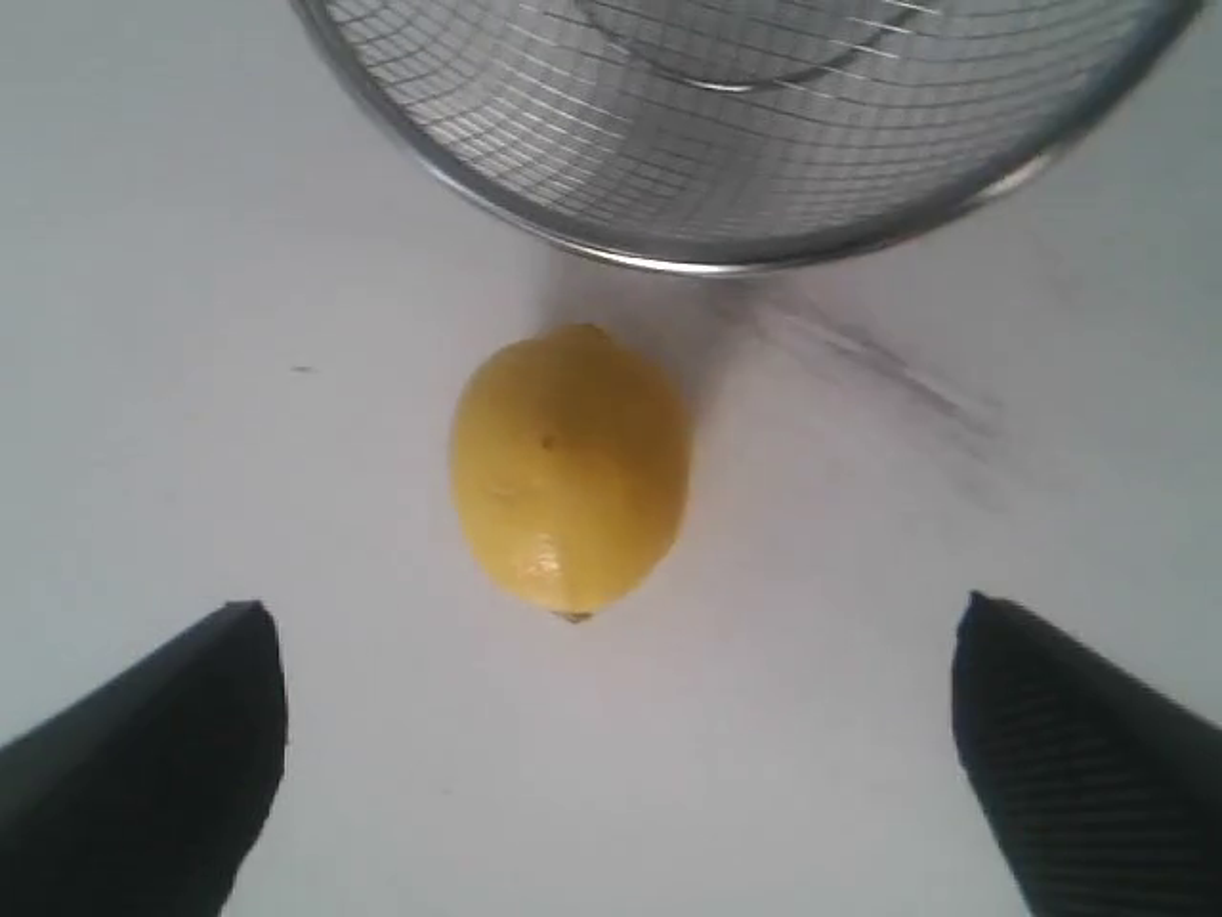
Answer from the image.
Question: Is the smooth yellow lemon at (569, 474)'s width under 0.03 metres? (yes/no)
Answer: no

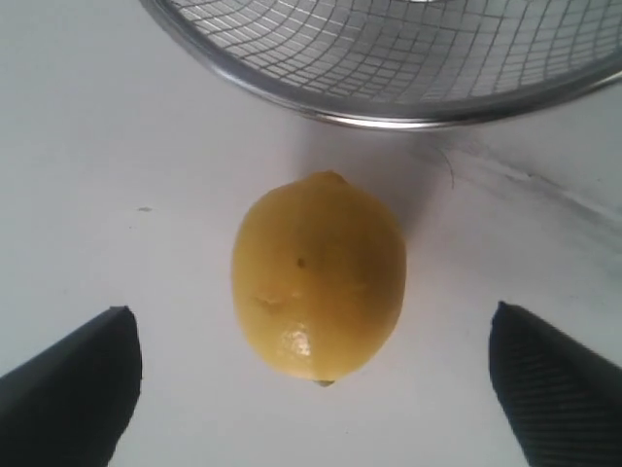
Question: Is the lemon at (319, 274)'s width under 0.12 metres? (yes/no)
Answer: yes

